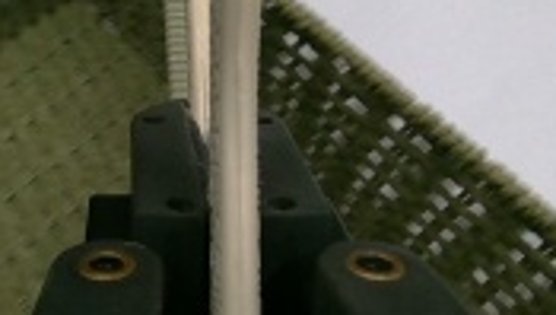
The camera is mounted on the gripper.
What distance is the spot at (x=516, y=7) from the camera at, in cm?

40.6 cm, roughly.

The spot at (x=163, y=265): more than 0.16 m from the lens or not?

No

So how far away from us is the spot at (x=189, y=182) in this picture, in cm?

Close to 9.3 cm.

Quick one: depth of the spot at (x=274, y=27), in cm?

Approximately 25.2 cm.

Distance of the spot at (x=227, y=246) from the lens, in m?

It's roughly 0.077 m from the lens.

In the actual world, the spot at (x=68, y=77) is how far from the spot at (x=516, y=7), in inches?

9.7 in

